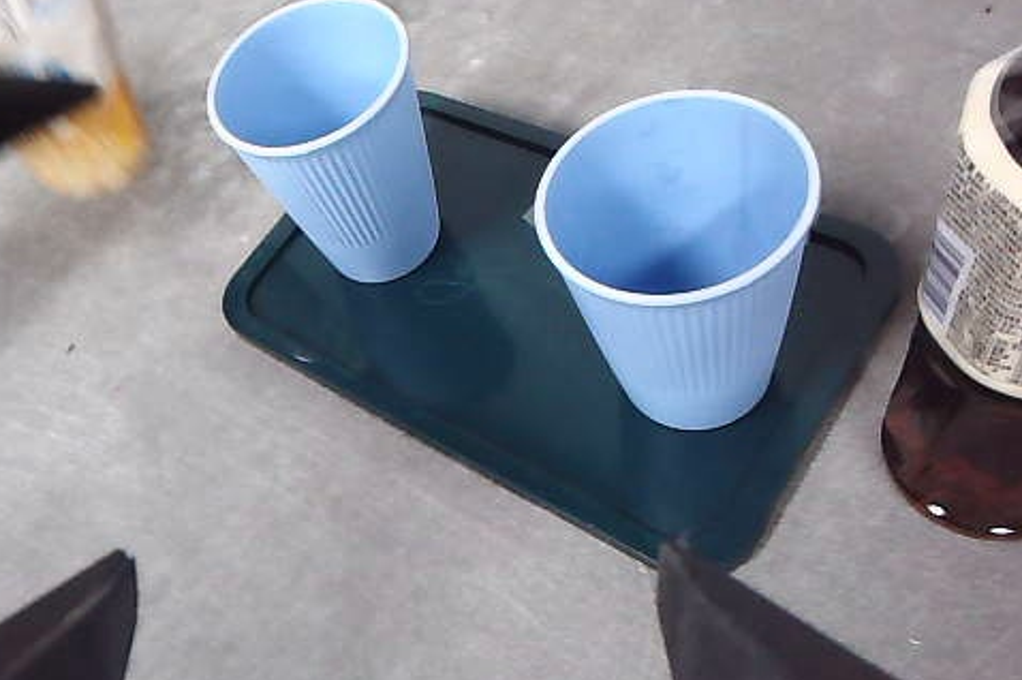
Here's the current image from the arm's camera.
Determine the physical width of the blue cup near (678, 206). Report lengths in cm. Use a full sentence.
Side to side, the width of the blue cup near (678, 206) is about 7.9 cm.
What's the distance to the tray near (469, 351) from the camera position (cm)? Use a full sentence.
Looking through the camera, the tray near (469, 351) is about 41.7 cm away.
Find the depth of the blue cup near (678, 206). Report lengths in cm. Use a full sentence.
From the lens, the blue cup near (678, 206) is about 35.0 cm away.
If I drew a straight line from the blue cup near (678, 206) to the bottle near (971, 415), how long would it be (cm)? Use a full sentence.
Between the blue cup near (678, 206) and the bottle near (971, 415), the distance is 12.4 cm.
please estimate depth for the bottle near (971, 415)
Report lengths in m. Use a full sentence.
Looking through the camera, the bottle near (971, 415) is about 0.262 m away.
